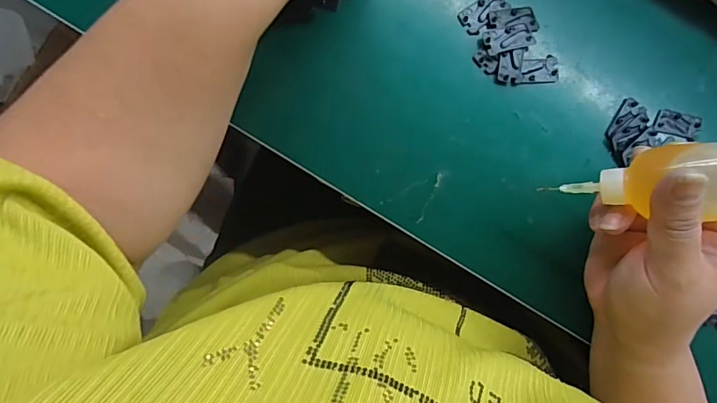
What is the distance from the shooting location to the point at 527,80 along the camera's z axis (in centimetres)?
30.4

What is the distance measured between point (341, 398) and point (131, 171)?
5.84 inches

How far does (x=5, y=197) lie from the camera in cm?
22.0

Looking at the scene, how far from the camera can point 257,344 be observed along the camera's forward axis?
193 millimetres

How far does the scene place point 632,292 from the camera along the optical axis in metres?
0.233

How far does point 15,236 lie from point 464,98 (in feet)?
0.817

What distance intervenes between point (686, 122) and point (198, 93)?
1.044ft

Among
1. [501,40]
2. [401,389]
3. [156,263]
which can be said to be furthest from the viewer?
[156,263]

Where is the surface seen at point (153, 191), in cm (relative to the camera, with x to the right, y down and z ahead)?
(-10.3, -0.6, 25.6)

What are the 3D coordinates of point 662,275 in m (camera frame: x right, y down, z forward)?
(0.153, 0.037, 0.215)

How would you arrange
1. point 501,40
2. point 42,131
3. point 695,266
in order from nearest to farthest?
point 695,266 → point 42,131 → point 501,40

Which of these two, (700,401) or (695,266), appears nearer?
(695,266)

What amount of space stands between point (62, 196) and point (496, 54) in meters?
0.254

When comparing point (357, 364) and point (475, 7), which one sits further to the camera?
point (475, 7)

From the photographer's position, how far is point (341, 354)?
20.1cm

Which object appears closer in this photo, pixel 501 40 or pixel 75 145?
pixel 75 145

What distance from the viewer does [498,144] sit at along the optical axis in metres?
0.312

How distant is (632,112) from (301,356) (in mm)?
270

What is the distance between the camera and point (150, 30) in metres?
0.225

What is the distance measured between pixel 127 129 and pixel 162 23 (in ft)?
0.172

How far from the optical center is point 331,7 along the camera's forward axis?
307 mm

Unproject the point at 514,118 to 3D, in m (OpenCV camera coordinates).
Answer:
(0.110, -0.058, 0.307)

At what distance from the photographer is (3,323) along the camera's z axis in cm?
17.3
